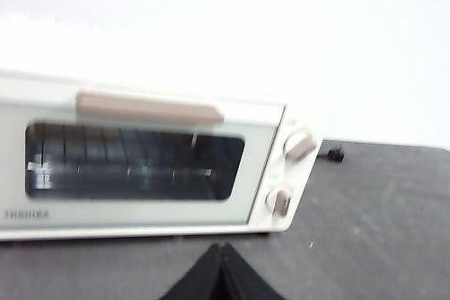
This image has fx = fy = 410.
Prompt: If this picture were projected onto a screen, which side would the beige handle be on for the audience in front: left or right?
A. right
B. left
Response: B.

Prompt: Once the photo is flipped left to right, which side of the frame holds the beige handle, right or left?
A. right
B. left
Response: A.

